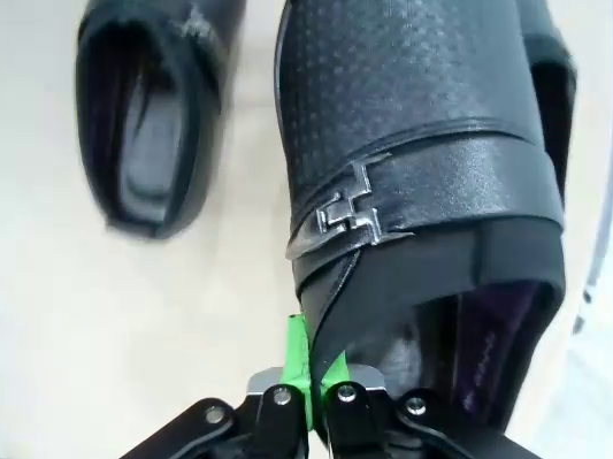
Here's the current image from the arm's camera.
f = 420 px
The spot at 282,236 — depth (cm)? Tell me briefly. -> The z-distance from the camera to the spot at 282,236 is 30.3cm.
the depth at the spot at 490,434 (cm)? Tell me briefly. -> From the lens, the spot at 490,434 is about 8.2cm away.
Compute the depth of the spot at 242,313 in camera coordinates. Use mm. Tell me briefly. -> From the lens, the spot at 242,313 is about 316mm away.
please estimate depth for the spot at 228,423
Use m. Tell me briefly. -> Seen from the camera, the spot at 228,423 lies at a depth of 0.093m.
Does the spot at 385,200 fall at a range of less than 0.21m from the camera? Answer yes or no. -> Yes
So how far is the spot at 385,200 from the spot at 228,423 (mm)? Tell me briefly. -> Taking depth into account, the spot at 385,200 and the spot at 228,423 are 66mm apart.
